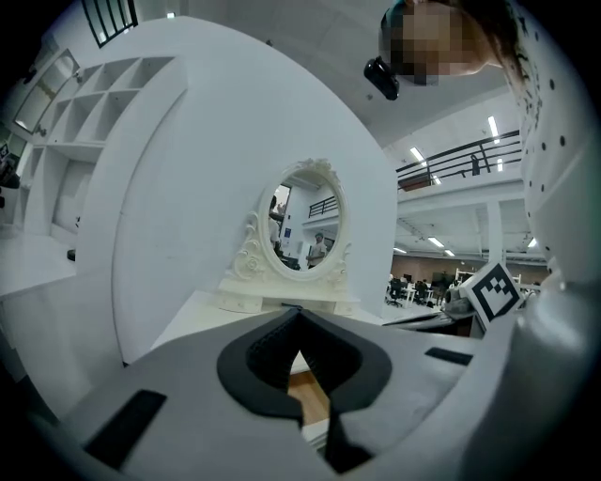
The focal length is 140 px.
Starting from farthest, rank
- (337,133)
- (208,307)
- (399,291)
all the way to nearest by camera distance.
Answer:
(399,291) > (337,133) > (208,307)

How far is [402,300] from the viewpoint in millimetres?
4867

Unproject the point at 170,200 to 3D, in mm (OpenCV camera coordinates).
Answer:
(-617, -194, 527)

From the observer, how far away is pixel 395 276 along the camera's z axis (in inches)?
217.37

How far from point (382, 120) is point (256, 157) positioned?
491.8cm

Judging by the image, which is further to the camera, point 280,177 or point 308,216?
point 308,216

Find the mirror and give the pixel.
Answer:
(305, 225)

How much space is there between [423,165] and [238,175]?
413.0 cm

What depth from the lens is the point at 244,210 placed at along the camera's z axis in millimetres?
669

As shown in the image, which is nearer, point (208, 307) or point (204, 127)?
point (208, 307)

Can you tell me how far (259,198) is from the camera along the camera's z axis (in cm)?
69.5

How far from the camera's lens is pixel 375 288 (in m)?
1.042

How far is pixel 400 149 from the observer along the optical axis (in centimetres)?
391.5

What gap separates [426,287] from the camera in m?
5.211

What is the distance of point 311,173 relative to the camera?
77.5 cm

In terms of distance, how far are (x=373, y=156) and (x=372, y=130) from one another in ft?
14.221

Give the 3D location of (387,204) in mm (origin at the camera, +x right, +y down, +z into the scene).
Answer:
(770, -325, 1119)

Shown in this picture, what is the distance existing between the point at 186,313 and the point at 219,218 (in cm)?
43.2
